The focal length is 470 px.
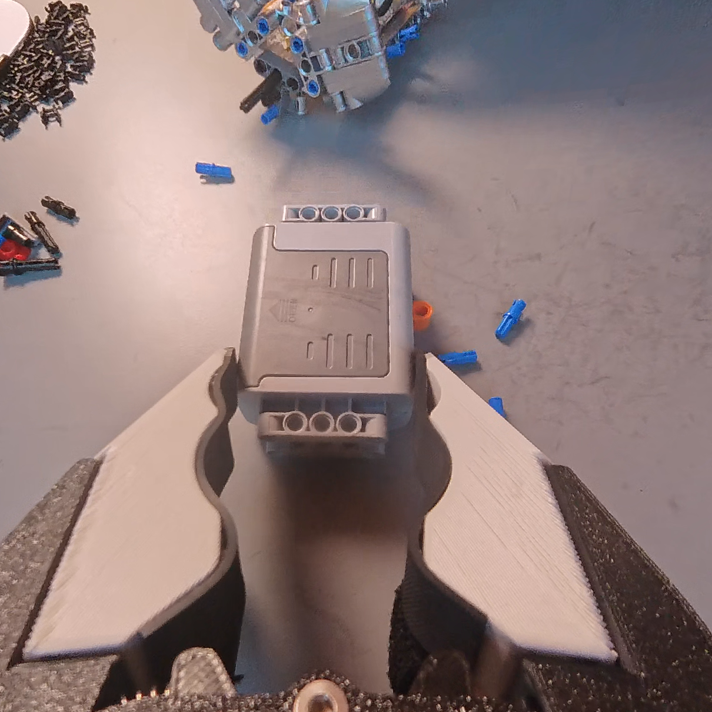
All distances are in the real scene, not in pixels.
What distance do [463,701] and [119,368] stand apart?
0.167 metres

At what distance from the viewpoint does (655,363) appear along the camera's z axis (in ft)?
0.589

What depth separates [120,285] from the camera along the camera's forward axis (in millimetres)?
196

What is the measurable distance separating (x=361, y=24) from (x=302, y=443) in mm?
160

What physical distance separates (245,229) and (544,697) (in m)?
0.195

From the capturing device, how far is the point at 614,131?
235mm

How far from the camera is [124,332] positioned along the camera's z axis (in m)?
0.186

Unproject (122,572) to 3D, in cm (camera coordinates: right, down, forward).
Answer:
(-3.5, 3.3, 6.6)

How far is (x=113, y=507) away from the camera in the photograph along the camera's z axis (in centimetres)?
7.8

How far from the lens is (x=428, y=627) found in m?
0.070

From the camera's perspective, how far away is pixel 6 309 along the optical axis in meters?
0.190

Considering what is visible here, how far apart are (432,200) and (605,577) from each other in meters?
0.177

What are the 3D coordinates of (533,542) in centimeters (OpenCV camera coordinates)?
(2.9, 3.1, 7.6)

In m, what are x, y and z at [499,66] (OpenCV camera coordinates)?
(0.069, -0.140, 0.257)

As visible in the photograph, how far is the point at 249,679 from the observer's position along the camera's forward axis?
129 millimetres

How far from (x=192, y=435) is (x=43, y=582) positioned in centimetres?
3.8

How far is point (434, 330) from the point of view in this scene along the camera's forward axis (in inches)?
7.34
